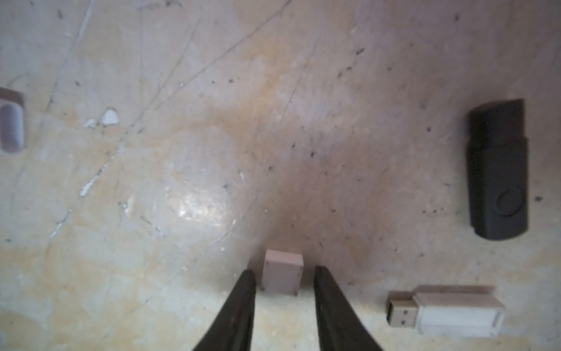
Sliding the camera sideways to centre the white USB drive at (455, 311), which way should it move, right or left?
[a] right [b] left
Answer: [a] right
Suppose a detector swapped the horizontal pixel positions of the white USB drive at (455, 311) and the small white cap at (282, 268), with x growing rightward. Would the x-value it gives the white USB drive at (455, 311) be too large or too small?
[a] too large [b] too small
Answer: [b] too small
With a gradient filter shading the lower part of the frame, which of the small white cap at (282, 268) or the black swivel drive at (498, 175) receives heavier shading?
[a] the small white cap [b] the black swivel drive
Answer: [a] the small white cap
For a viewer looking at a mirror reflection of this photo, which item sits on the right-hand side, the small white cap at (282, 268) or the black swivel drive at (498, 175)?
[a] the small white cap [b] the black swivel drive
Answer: [a] the small white cap
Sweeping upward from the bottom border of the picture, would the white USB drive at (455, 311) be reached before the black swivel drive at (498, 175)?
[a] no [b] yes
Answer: [b] yes
